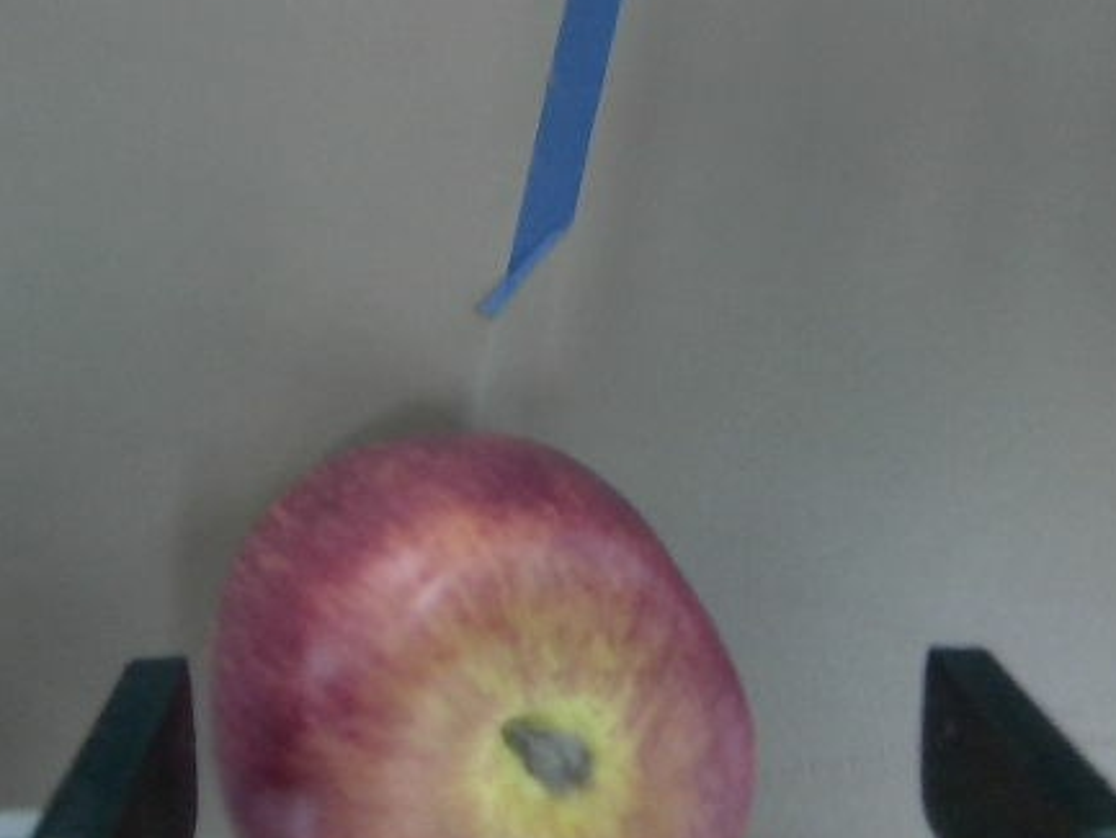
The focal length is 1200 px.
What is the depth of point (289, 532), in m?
0.162
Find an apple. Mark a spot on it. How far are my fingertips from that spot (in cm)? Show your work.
Where the fingertips would meet: pixel (550, 681), depth ≈ 16.0 cm
Apple: pixel (478, 661), depth ≈ 14.4 cm
Forward = object depth - fingertip depth = 14.4 - 16.0 = -1.6 cm
Right of the fingertips ≈ -1.0 cm
Down from the fingertips ≈ -0.8 cm
Straight-line distance = √(forward² + right² + down²) = √((-1.6)² + (-1.0)² + (-0.8)²) = 2.0 cm
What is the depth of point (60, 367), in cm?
19.2
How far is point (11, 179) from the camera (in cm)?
18.9
